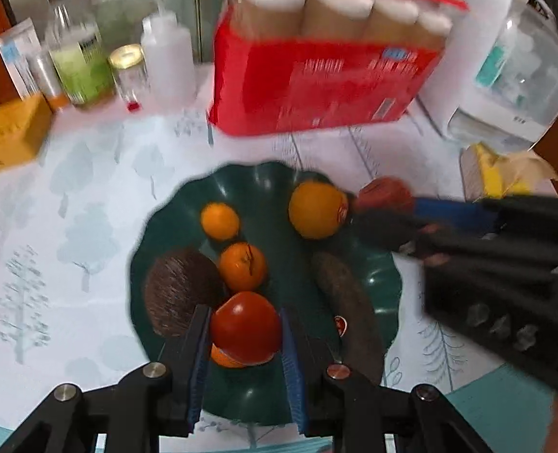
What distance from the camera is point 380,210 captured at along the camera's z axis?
0.424 feet

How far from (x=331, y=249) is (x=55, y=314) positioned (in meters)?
0.279

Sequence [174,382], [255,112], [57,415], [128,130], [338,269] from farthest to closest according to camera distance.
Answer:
[128,130] > [255,112] > [338,269] > [174,382] > [57,415]

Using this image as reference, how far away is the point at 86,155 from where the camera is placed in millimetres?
310

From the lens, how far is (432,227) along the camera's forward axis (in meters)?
0.098

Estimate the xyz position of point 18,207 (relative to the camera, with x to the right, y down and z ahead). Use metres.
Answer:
(-0.317, -0.028, 0.262)

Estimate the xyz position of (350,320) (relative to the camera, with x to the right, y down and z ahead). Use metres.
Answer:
(0.056, 0.071, 0.218)

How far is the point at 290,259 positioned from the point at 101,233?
0.635 ft

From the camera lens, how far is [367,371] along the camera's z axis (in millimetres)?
195

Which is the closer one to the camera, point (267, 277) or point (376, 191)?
point (376, 191)

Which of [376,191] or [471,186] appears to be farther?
[471,186]

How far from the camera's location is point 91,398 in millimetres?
58

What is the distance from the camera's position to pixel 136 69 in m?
0.325

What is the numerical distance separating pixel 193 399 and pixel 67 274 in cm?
25.6

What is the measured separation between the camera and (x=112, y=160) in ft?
1.018

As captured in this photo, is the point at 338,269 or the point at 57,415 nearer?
the point at 57,415

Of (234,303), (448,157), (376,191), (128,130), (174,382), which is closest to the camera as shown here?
(174,382)

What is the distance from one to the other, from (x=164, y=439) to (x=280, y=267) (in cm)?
18.8

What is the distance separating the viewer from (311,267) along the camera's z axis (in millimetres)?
272

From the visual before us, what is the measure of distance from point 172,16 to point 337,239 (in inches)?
12.42

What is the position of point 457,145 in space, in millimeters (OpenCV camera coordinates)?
(300, -135, 417)

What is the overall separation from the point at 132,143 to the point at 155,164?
5.1 centimetres

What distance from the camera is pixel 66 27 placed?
0.235 m
